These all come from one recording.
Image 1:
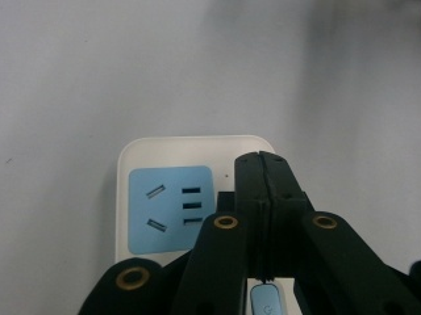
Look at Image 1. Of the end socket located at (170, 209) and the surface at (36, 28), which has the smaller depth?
The end socket located at (170, 209).
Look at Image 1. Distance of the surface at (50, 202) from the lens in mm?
142 millimeters.
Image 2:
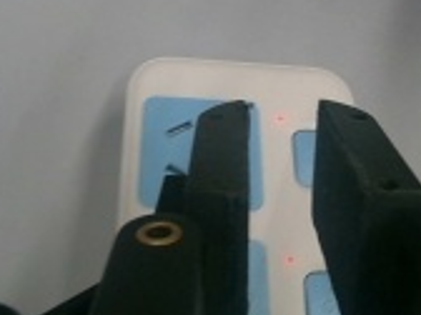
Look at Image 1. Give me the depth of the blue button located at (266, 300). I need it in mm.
107 millimeters.
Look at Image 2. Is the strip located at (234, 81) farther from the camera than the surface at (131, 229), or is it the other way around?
The strip located at (234, 81).
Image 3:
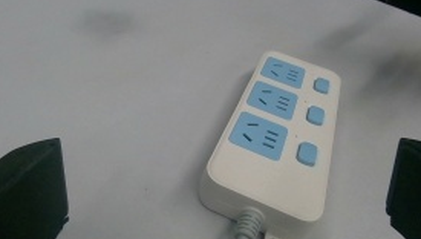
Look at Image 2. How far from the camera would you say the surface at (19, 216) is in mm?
172 millimeters.
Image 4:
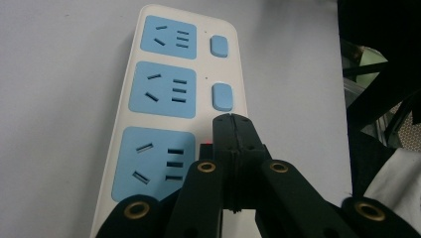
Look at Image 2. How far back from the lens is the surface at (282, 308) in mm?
141 millimeters.
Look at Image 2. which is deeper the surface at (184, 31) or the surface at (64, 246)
The surface at (184, 31).
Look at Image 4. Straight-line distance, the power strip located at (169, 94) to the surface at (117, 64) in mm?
63 millimeters.
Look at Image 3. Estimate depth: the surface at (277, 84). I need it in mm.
267 millimeters.
